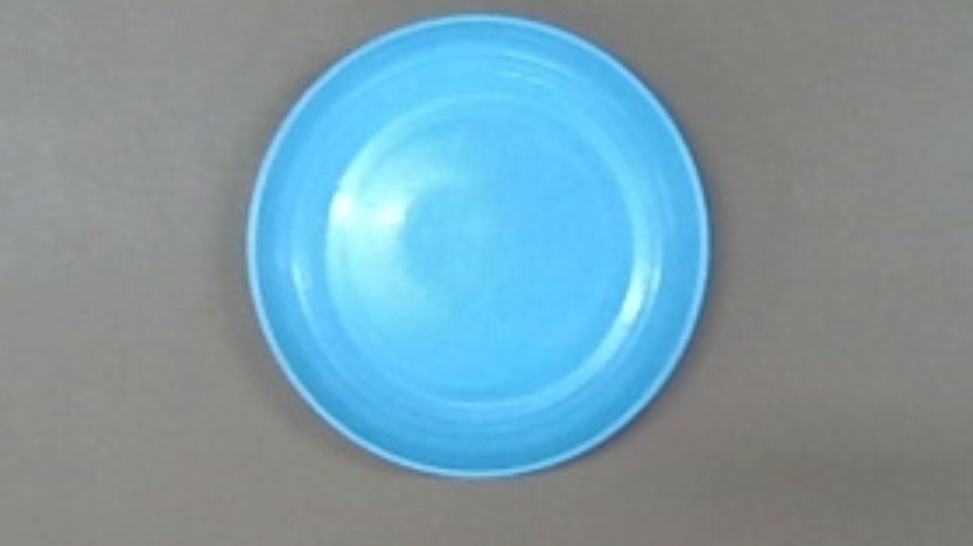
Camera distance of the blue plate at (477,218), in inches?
Maybe 24 in.

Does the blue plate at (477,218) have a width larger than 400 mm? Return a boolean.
False

